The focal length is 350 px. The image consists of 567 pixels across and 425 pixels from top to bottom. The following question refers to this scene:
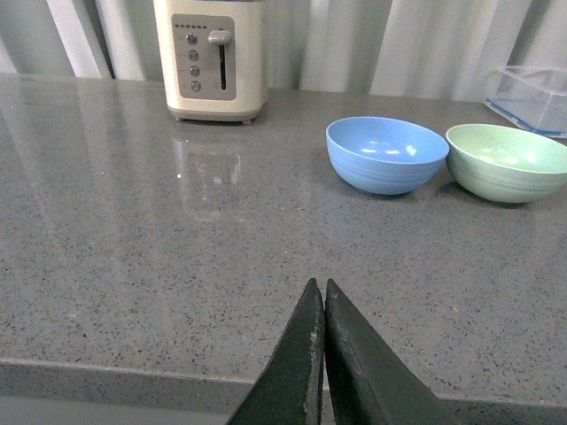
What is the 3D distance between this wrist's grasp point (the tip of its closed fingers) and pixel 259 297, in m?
0.164

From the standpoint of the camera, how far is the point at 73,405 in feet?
0.748

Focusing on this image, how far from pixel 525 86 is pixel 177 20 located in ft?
1.970

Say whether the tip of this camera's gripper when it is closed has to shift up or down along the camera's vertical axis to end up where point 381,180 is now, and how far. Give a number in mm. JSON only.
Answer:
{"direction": "up", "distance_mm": 59}

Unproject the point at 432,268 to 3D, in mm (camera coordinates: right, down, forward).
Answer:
(125, 43, 296)

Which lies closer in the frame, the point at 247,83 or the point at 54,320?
the point at 54,320

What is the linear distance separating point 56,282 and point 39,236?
7.1 centimetres

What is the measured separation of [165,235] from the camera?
1.036ft

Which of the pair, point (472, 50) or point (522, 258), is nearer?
point (522, 258)

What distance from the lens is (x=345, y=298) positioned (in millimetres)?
88

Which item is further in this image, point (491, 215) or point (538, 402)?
point (491, 215)

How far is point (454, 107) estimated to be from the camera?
0.710 m

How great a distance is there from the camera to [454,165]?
38.4 cm

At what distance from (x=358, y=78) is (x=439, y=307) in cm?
62.9

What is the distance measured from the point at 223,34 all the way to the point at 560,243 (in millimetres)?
450

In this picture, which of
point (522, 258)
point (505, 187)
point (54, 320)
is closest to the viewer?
point (54, 320)

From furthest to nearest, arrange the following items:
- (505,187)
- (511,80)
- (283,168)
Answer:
(511,80) → (283,168) → (505,187)

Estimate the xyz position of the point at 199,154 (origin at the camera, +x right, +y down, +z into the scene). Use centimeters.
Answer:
(-11.0, -8.3, 46.5)

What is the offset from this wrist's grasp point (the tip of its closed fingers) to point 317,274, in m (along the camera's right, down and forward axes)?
(0.018, 0.024, 0.181)

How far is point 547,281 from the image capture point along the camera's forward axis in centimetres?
28.9

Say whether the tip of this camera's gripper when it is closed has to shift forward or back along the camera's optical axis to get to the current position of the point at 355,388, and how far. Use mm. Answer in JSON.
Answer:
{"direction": "back", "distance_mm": 34}

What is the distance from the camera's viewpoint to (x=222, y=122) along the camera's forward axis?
1.859 feet

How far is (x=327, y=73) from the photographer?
2.432 feet

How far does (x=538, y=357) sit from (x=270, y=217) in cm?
23.3

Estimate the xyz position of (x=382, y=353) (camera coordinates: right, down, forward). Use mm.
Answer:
(20, 27, 70)

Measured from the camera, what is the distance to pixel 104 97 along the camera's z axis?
0.659 metres

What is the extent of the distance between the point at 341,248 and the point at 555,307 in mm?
166
